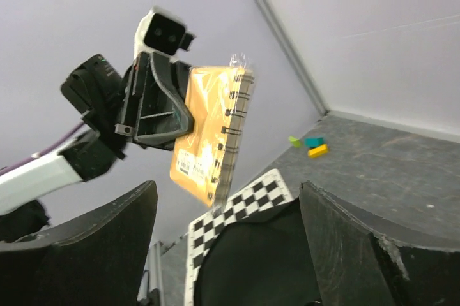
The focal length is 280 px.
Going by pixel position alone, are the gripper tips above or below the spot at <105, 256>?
above
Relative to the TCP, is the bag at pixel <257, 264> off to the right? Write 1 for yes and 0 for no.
1
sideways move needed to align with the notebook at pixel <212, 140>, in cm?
1.3 to the left
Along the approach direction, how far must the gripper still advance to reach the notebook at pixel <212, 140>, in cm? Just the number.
6.1
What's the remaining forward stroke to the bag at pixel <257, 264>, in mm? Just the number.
66
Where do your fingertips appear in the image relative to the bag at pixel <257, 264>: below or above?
above
